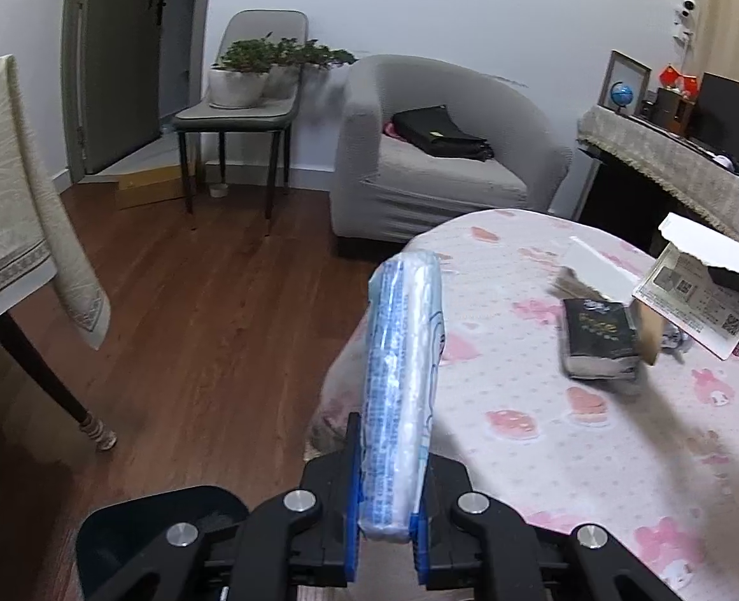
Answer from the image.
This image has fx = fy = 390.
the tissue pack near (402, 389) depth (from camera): 9 cm
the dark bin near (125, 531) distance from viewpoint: 34 cm
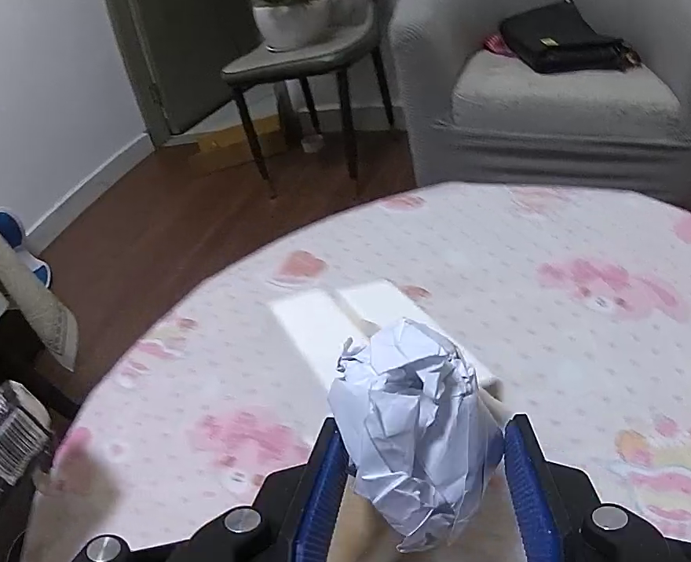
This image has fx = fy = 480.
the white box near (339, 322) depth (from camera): 19 cm
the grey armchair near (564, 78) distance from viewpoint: 91 cm
